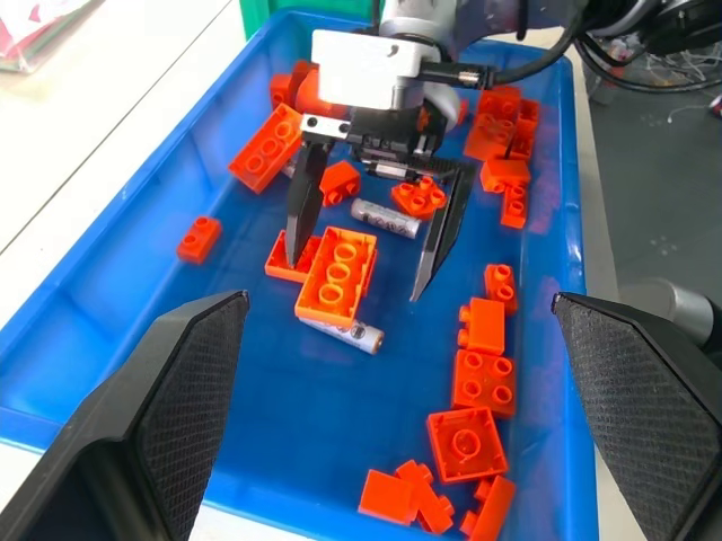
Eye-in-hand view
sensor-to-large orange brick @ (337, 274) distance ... 24.1 cm
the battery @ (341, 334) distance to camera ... 23.1 cm
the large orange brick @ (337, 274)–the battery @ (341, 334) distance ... 3.3 cm
